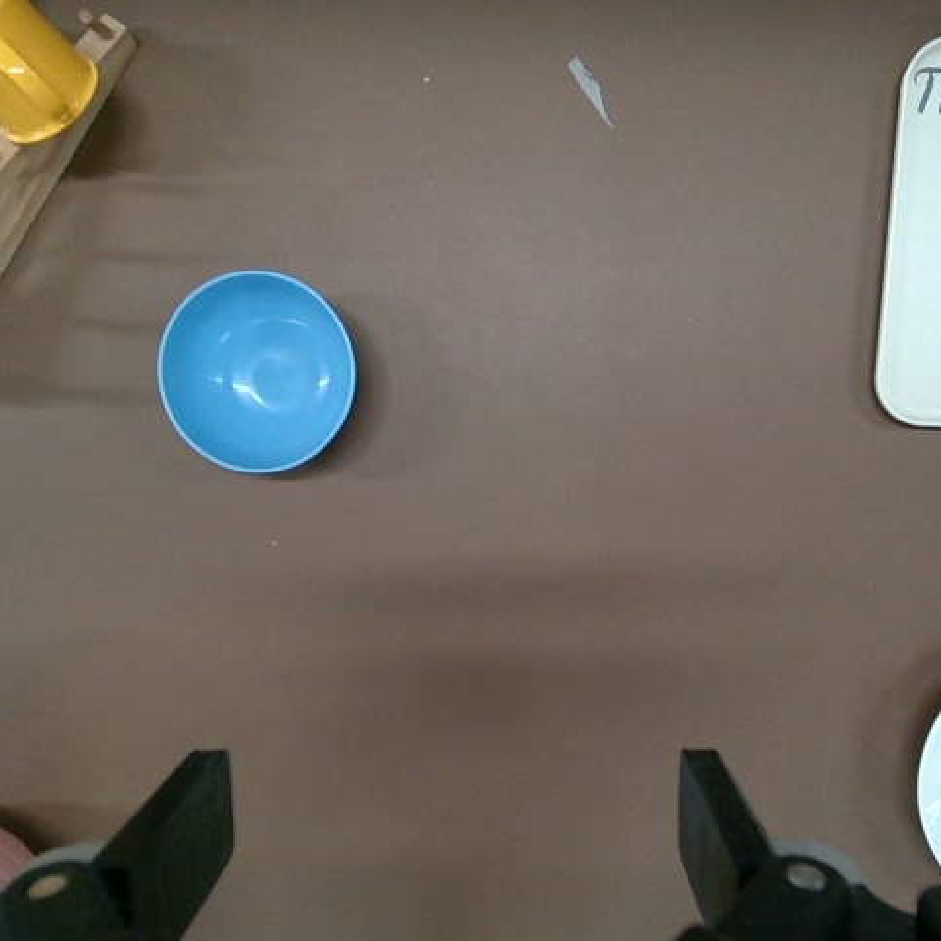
Is the glossy blue bowl at (259, 371) narrow enough to fit in a gripper that opens to 7.7cm?
Options: Yes | No
=> No
Does the glossy blue bowl at (259, 371) need moving right or left to be centred horizontally in the frame?
Options: right | left
=> right
